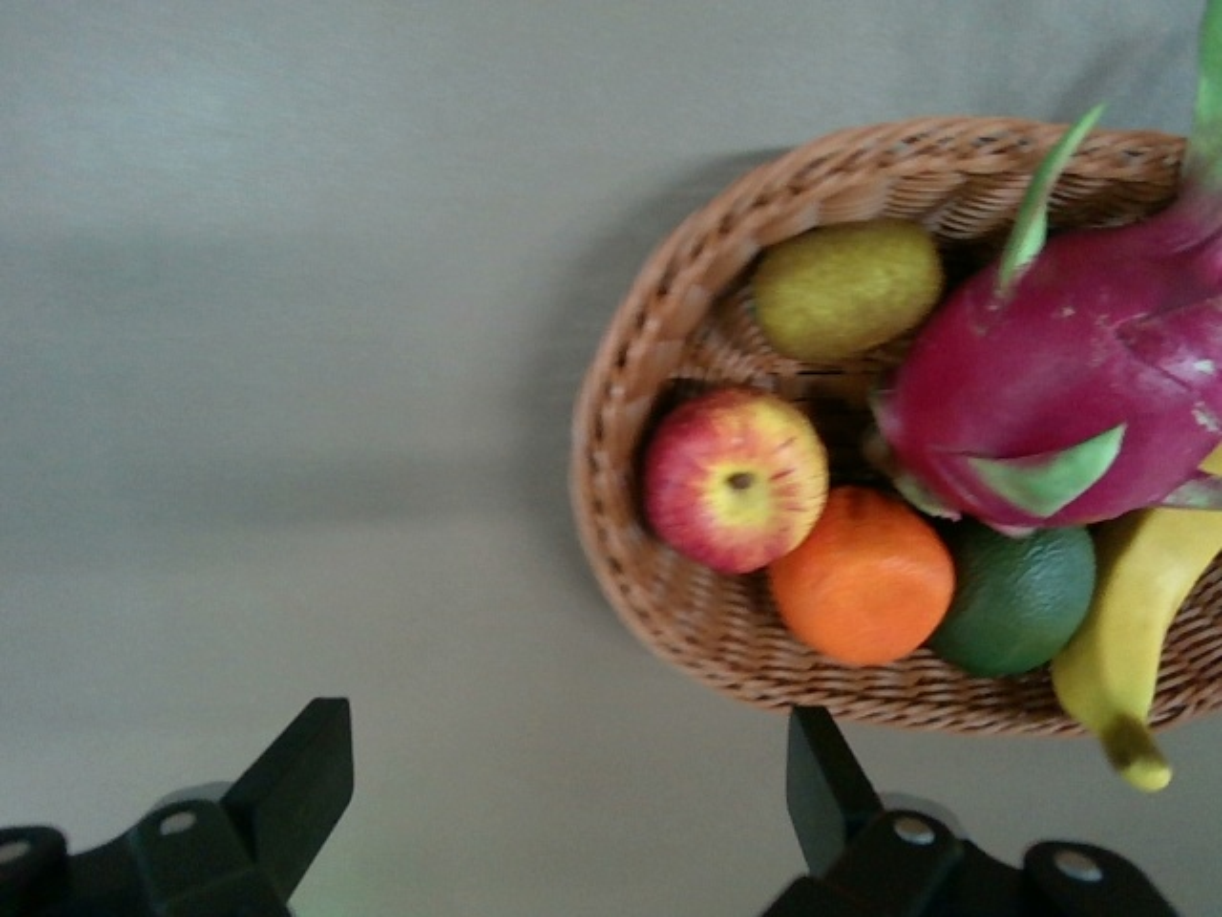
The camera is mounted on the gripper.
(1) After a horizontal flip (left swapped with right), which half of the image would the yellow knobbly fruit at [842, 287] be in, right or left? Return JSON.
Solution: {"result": "left"}
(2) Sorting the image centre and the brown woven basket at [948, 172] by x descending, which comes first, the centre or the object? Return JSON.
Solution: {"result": "the object"}
